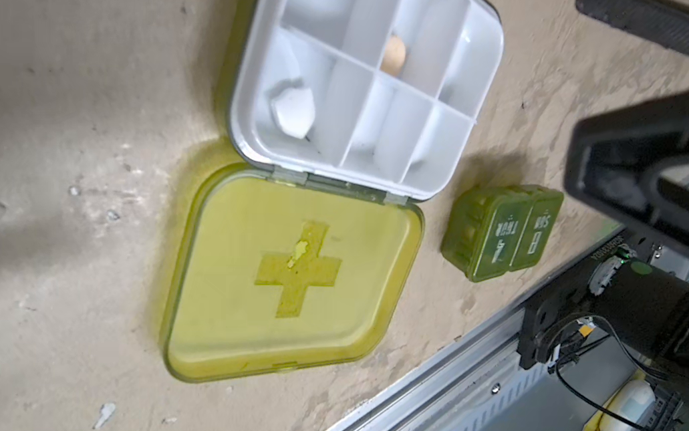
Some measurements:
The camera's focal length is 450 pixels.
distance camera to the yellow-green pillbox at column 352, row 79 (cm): 13.5
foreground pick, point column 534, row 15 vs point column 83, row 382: point column 83, row 382
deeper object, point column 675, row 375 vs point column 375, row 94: point column 675, row 375
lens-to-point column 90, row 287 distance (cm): 12.3
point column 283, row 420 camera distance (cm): 19.2
